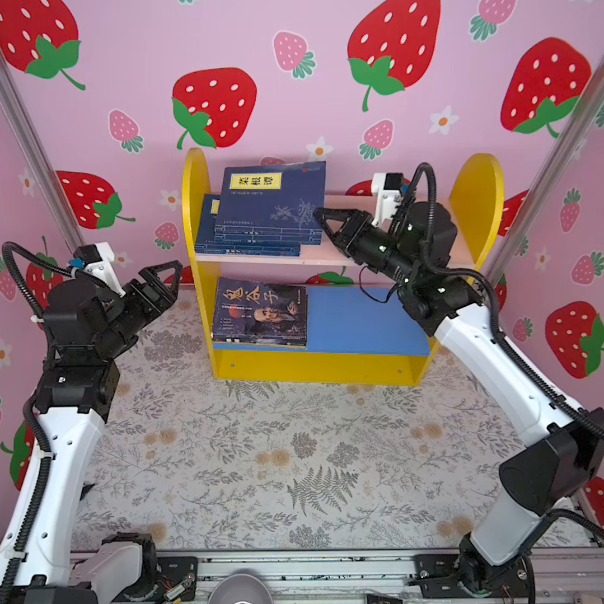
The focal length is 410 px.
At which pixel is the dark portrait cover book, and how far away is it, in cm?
(247, 311), 93.3 cm
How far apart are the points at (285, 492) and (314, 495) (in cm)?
6.2
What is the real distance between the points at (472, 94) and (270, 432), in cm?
116.5
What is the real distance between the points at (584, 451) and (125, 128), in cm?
102.0
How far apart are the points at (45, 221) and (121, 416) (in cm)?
53.9
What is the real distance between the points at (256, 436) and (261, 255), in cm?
44.4
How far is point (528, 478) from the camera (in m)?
0.481
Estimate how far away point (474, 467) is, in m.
0.894
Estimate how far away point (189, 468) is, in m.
0.893
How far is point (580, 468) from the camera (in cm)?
49.4
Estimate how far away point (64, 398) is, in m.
0.491
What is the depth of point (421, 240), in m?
0.526
